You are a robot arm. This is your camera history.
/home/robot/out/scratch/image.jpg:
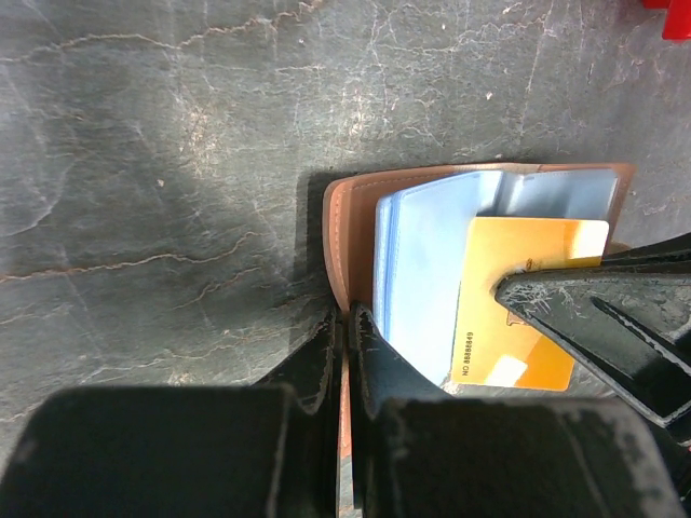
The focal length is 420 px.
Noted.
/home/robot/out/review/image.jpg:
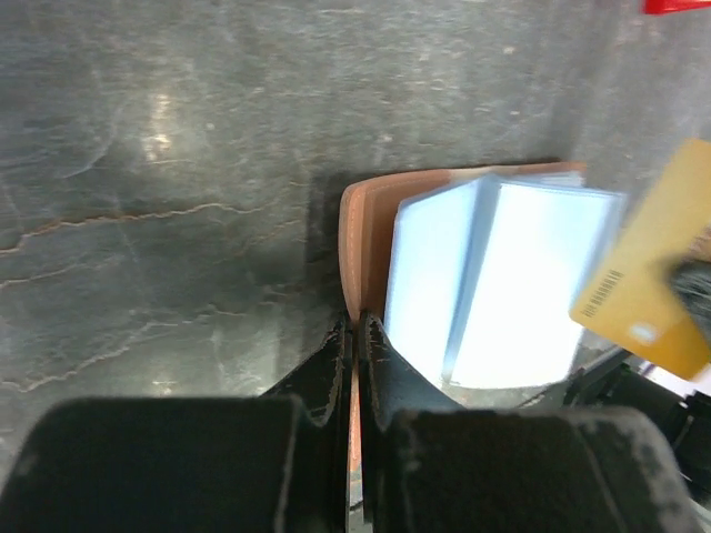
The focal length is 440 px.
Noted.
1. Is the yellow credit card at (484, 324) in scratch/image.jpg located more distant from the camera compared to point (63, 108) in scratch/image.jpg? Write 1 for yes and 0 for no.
1
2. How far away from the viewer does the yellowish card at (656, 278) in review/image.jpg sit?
16.5 centimeters.
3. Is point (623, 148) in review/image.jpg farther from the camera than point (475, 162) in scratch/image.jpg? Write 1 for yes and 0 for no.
1
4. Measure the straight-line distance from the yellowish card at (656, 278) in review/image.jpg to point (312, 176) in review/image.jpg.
13.6 centimeters.
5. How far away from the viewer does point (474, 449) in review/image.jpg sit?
3.1 centimeters.
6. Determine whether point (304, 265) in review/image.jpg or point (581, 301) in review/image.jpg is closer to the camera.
Point (304, 265) in review/image.jpg.
